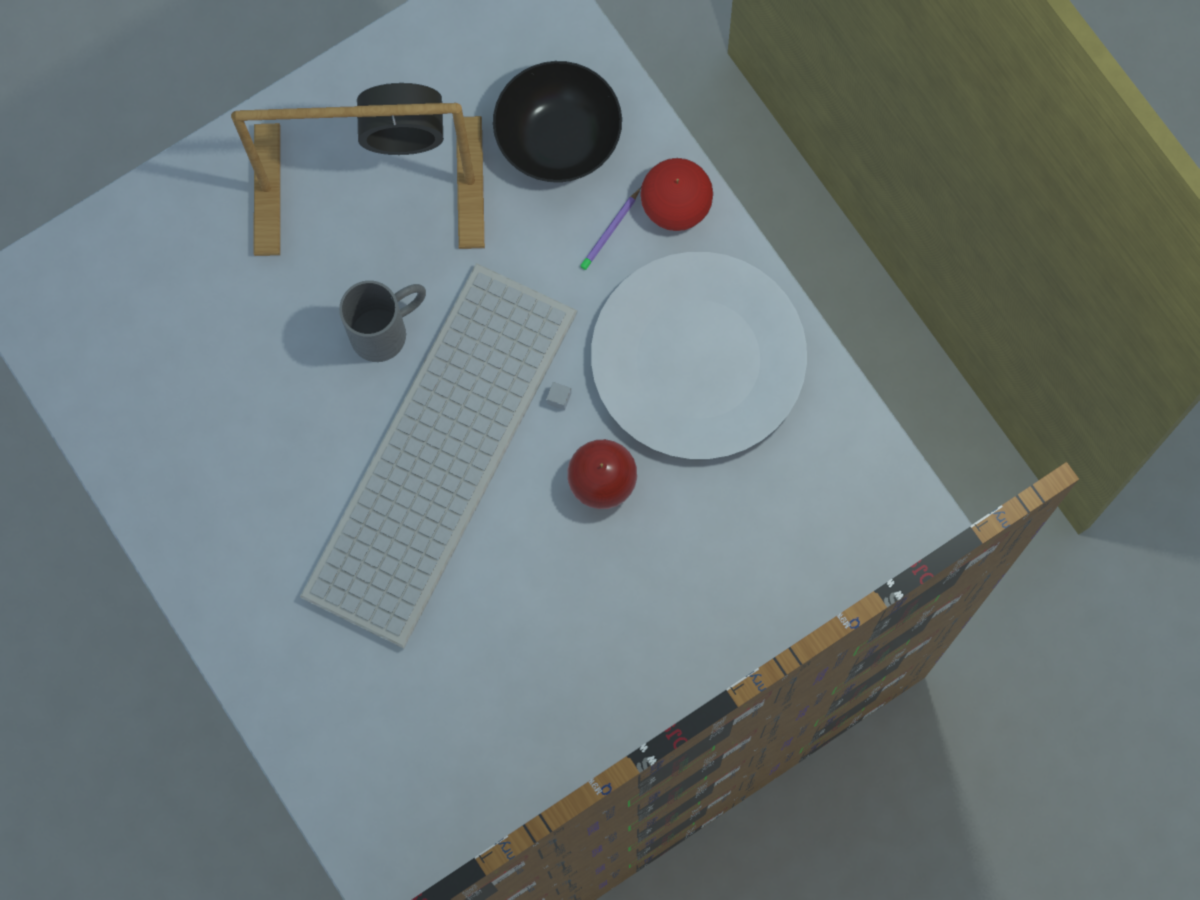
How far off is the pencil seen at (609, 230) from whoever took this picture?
2.83 metres.
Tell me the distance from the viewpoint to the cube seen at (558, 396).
2.77 metres.
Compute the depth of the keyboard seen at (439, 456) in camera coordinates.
2.76 metres.
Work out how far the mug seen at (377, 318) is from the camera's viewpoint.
2.81 metres.
